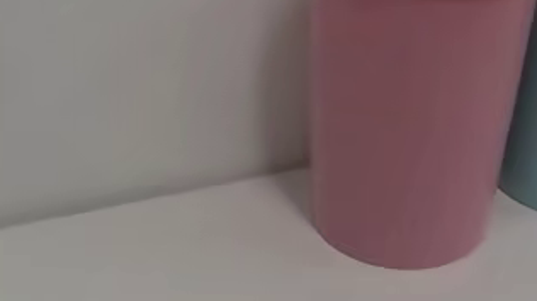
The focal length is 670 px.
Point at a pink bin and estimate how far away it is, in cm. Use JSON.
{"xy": [417, 65], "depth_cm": 42.2}
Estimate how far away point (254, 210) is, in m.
0.56
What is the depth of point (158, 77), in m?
0.53
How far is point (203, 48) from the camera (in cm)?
53.5
